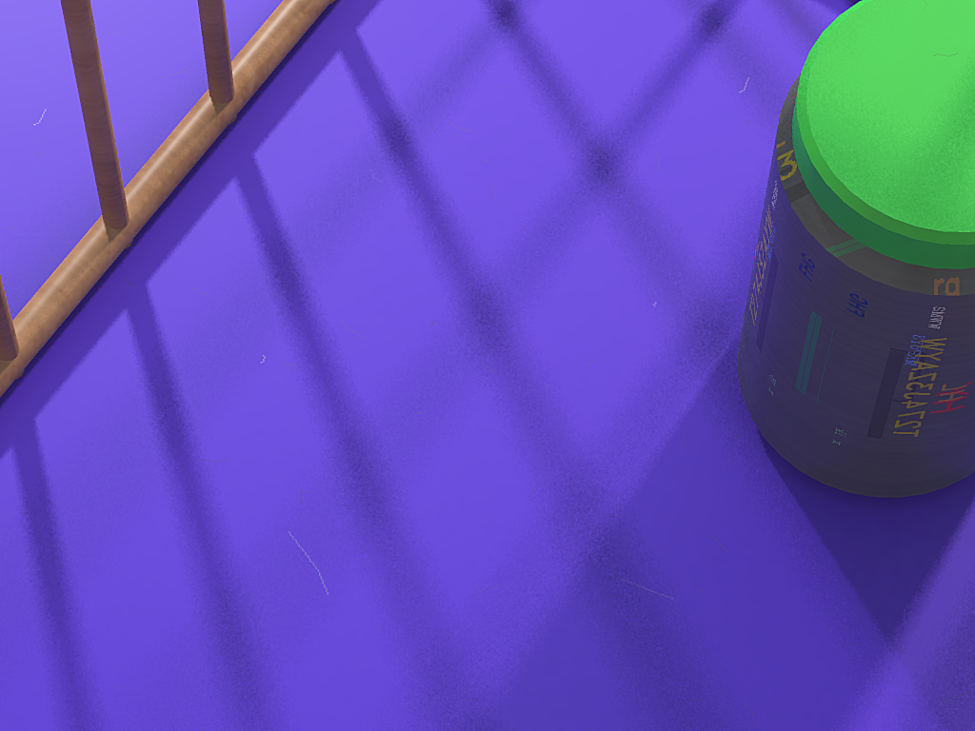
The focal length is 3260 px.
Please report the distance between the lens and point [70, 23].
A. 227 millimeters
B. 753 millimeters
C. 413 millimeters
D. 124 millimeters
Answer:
B.
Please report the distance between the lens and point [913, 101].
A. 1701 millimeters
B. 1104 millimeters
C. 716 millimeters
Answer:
C.
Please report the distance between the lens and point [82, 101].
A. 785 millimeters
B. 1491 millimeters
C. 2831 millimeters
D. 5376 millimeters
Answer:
A.
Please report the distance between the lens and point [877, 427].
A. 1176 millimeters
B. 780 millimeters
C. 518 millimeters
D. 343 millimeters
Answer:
B.
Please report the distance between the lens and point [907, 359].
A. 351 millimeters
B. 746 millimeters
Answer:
B.
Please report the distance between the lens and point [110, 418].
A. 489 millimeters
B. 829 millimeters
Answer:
B.
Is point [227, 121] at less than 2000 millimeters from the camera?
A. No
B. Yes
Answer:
B.
